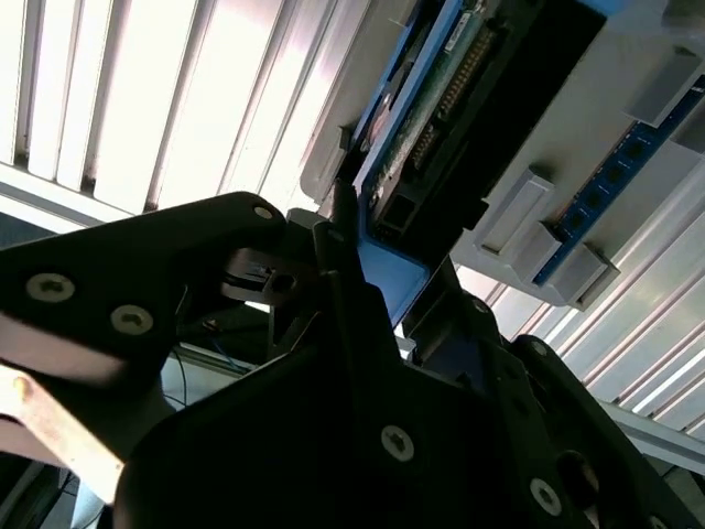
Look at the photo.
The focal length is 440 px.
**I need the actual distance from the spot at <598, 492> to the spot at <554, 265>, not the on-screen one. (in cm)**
19.8 cm

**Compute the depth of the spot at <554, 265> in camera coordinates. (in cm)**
26.0 cm

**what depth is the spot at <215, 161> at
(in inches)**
10.4 in

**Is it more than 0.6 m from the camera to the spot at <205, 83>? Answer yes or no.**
no

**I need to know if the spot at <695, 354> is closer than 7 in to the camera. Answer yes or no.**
no

